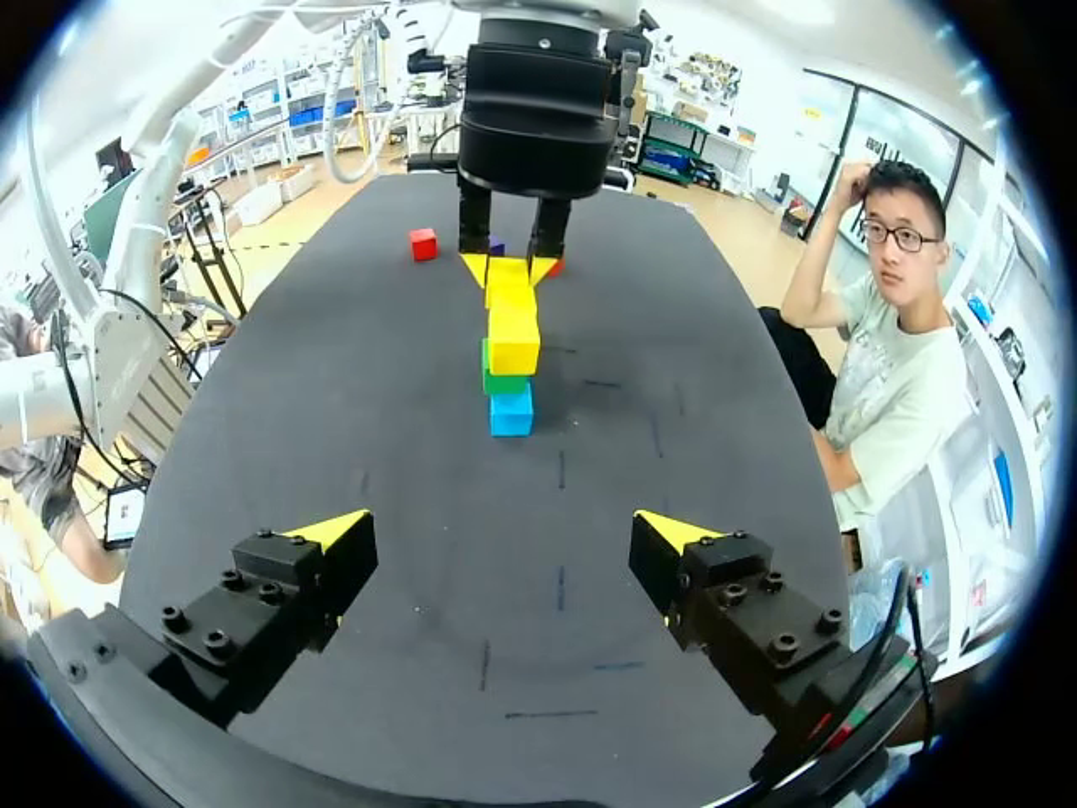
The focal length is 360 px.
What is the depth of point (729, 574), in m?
0.062
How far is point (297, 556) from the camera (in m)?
0.063
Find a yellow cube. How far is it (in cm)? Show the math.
Position in the image: (514, 327)
Opposite edges: (514, 307), (514, 374)
Size in the image = 374 − 307 = 67 px
Real size ≈ 4.4 cm
Depth = focal length × real size / size in the image = 360 × 4.4 / 67 = 23.6 cm
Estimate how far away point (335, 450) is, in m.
0.255
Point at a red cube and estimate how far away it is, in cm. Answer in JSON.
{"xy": [424, 239], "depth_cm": 40.1}
